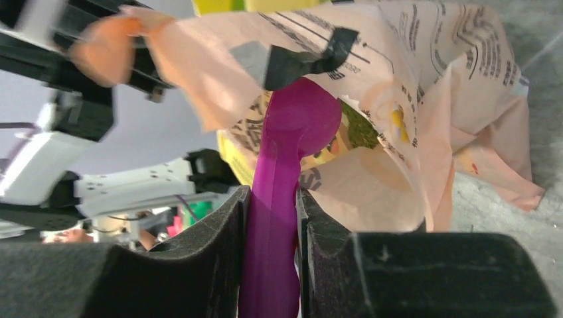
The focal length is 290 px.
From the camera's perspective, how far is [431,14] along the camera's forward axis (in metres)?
0.19

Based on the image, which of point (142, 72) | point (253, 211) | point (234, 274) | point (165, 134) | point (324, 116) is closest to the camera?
point (234, 274)

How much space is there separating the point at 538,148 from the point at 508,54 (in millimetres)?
75

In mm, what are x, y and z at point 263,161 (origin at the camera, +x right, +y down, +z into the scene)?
(-12, 2, 146)

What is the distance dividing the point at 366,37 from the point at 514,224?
206mm

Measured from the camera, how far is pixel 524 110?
7.68 inches

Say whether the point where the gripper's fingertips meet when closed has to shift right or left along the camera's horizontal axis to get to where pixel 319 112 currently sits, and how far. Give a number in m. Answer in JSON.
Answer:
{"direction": "right", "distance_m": 0.025}

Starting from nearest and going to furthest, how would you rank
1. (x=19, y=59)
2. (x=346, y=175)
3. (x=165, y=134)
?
(x=346, y=175) → (x=19, y=59) → (x=165, y=134)

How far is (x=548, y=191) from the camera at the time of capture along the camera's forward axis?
0.21 m

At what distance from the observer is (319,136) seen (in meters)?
0.17

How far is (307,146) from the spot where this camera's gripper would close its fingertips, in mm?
34

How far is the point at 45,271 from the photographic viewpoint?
0.03m

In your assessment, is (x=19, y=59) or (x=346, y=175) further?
(x=19, y=59)

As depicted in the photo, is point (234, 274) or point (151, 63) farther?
point (151, 63)

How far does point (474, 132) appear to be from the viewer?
19.7cm

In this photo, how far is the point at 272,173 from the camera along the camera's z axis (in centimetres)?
14.0

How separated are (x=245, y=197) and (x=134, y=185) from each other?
477 mm

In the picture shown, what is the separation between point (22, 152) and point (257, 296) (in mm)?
443

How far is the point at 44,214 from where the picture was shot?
45.7cm

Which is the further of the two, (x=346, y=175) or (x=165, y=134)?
(x=165, y=134)

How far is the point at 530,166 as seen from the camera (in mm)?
214

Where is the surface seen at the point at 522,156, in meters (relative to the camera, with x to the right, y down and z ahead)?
(0.169, -0.001, 0.204)

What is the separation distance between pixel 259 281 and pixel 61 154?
0.41 m

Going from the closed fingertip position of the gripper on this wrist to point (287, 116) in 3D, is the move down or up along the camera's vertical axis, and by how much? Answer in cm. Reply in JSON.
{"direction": "up", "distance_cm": 4.2}

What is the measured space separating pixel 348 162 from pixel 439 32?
107mm

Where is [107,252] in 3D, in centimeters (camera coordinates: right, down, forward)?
(-2.1, 1.1, 3.4)

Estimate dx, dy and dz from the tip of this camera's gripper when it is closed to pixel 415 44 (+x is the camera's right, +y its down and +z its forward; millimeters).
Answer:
(90, -93, 37)
